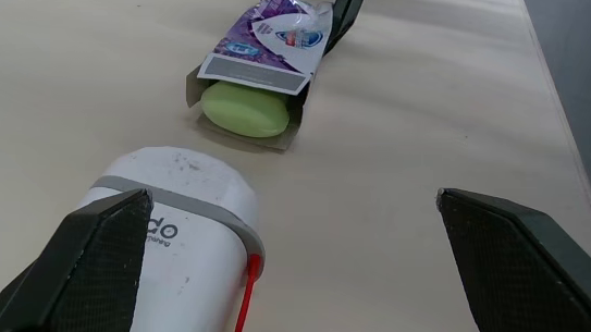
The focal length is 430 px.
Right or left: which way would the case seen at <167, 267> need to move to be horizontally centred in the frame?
right

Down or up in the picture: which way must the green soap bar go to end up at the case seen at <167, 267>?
down

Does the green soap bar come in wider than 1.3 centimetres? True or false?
True

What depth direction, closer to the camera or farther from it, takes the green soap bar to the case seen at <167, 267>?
closer

